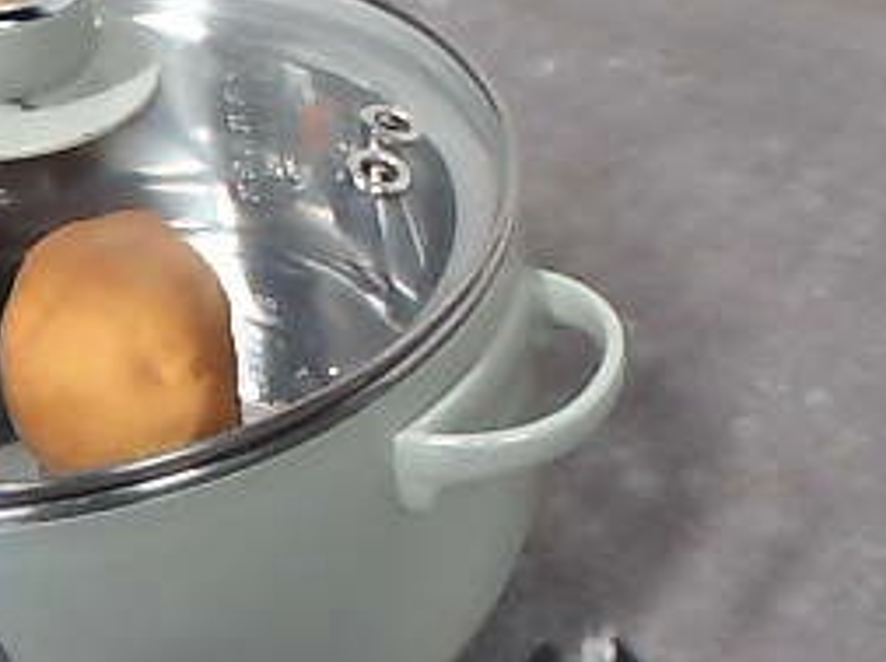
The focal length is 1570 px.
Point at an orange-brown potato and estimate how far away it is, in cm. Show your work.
Pixel: (113, 323)
Opposite edges: (2, 366), (230, 309)
Size in pixels = √((230 − 2)² + (366 − 309)²) = 235 px
True size ≈ 6.0 cm
Depth = focal length × true size / size in pixels = 1570 × 6.0 / 235 = 40.1 cm
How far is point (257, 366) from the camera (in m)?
0.492
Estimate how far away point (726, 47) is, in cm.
73.0
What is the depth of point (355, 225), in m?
0.468
